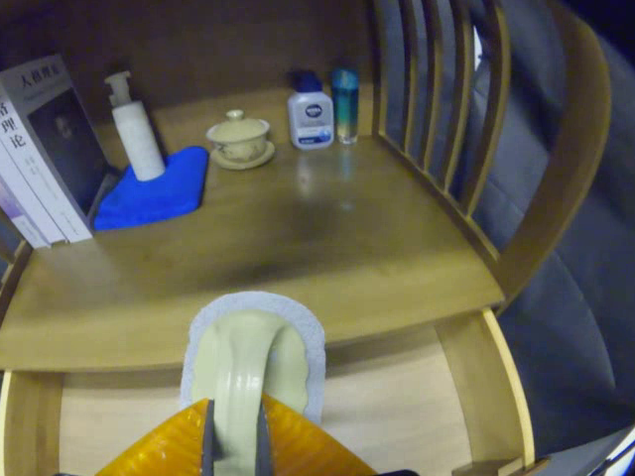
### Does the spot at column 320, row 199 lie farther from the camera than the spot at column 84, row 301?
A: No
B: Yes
B

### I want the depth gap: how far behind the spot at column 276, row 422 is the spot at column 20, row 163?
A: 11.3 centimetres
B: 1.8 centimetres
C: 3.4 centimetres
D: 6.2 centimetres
A

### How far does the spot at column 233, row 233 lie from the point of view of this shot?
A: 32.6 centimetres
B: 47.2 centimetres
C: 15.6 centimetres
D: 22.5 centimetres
A

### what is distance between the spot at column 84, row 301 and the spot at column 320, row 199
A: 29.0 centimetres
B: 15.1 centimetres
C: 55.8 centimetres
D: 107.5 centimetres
A

